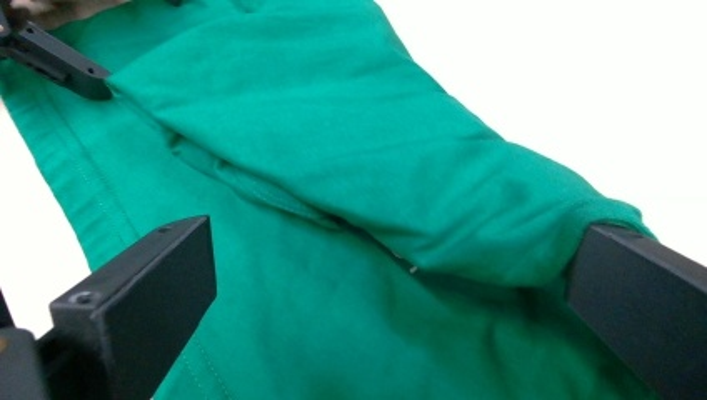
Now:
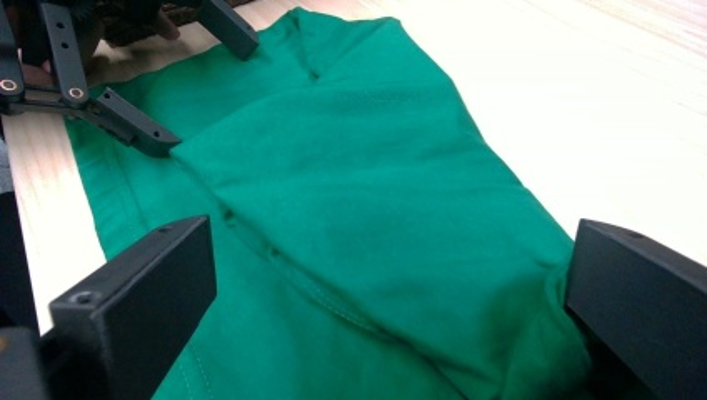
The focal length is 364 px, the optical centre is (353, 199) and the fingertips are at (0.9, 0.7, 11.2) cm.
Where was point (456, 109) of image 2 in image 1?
[383, 29]
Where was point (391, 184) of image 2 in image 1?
[325, 96]
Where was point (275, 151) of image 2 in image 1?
[212, 74]
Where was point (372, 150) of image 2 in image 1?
[306, 70]
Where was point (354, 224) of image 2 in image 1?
[291, 129]
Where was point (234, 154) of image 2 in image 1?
[170, 77]
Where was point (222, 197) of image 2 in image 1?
[162, 117]
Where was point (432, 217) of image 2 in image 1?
[364, 119]
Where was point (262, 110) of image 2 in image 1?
[196, 37]
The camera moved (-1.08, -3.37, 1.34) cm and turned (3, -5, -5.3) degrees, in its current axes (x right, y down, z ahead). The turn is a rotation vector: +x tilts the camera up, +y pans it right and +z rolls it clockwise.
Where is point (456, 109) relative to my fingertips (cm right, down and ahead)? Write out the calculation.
Same point in image 1: (383, 29)
Lens distortion: small
Without the rotation = (383, 29) rotated by (-3, 5, 5.3) degrees = (429, 55)
Parallax in y = 55 - 109 = -54 px
Pixels from centre = 55 - 199 = -144 px
Depth = (focal length × move down - pixels from centre × move ahead) / parallax = (364 × (-3.37) - (-144) × 1.34) / (-54) = (-1226.68 - (-192.96)) / (-54) = -1033.72 / (-54) = 19.1 cm
Right of the camera = (x - centre x) × depth / focal length = (456 - 353) × 19.1 / 364 = 5.4 cm
Down from the camera = (y - centre y) × depth / focal length = (109 - 199) × 19.1 / 364 = -4.7 cm
Offset = (right, down, depth) - fingertips = (5.4, -4.7, 19.1) - (0.9, 0.7, 11.2) = (4.5, -5.4, 7.9) cm
Would the fingertips close on that exact spot? no
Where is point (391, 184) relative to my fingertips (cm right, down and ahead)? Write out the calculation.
Same point in image 1: (325, 96)
Lens distortion: small
Without the rotation = (325, 96) rotated by (-3, 5, 5.3) degrees = (366, 116)
Parallax in y = 116 - 184 = -68 px
Pixels from centre = 116 - 199 = -83 px
Depth = (focal length × move down - pixels from centre × move ahead) / parallax = (364 × (-3.37) - (-83) × 1.34) / (-68) = (-1226.68 - (-111.22)) / (-68) = -1115.46 / (-68) = 16.4 cm
Right of the camera = (x - centre x) × depth / focal length = (391 - 353) × 16.4 / 364 = 1.7 cm
Down from the camera = (y - centre y) × depth / focal length = (184 - 199) × 16.4 / 364 = -0.7 cm
Offset = (right, down, depth) - fingertips = (1.7, -0.7, 16.4) - (0.9, 0.7, 11.2) = (0.8, -1.4, 5.2) cm
Would the fingertips close on that exact spot? no
